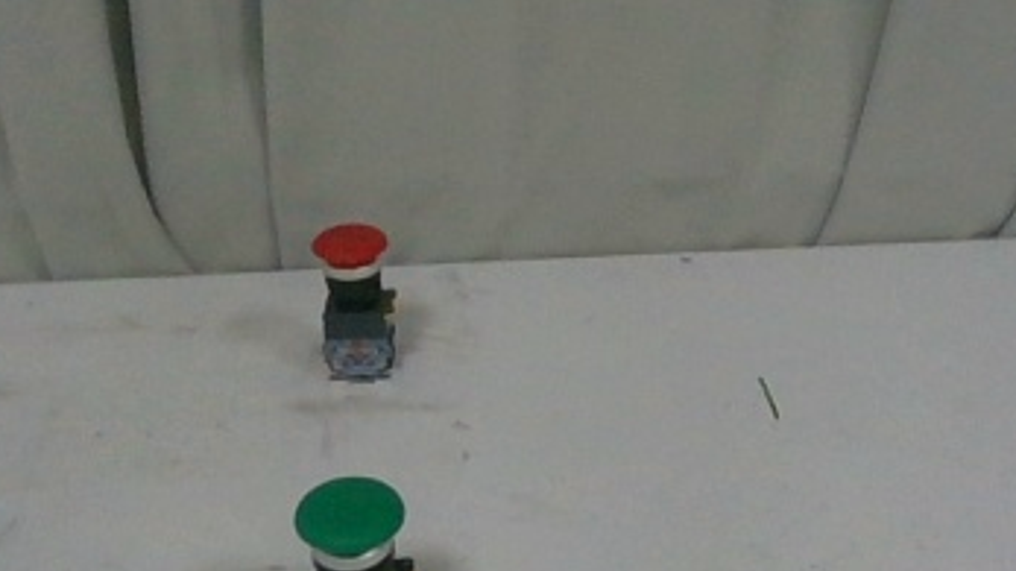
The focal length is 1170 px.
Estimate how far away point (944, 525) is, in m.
0.508
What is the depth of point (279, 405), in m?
0.598
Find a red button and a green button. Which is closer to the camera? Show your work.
Red button: pixel (352, 244), depth ≈ 58.7 cm
Green button: pixel (346, 516), depth ≈ 41.3 cm
Comparison: 41.3 < 58.7
Closer: green button
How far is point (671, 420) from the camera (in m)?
0.580
